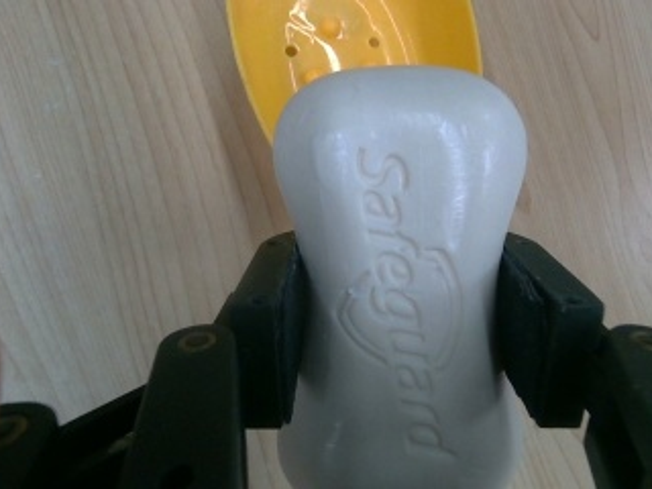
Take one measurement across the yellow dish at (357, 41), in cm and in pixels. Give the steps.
Physical size ≈ 9.9 cm
Edge pixels: (241, 72), (476, 31)
Apparent size = √((476 - 241)² + (72 - 31)²) = 239 px
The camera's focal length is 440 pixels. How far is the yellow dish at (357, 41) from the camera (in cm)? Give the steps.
Distance from the camera = focal length · physical size / apparent size = 440 · 9.9 / 239 = 18.2 cm
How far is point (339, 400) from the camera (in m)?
0.07
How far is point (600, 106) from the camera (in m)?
0.21
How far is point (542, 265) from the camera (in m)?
0.08
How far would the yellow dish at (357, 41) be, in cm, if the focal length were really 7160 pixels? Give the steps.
Distance from the camera = focal length · physical size / apparent size = 7160 · 9.9 / 239 = 296.6 cm
